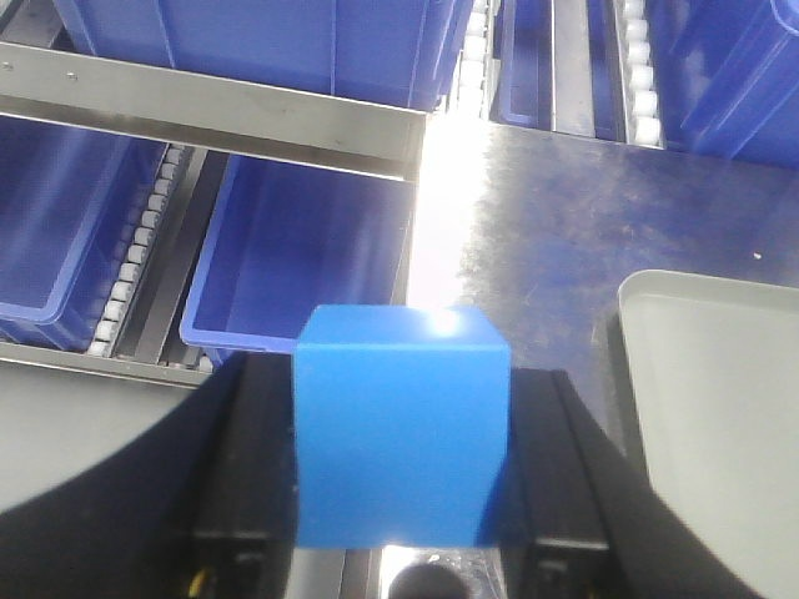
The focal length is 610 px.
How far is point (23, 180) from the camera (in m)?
1.05
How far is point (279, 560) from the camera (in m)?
0.08
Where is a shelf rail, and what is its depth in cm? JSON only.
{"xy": [214, 111], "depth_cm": 55.4}
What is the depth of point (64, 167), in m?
1.08
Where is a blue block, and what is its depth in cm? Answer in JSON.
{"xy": [400, 424], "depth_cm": 9.3}
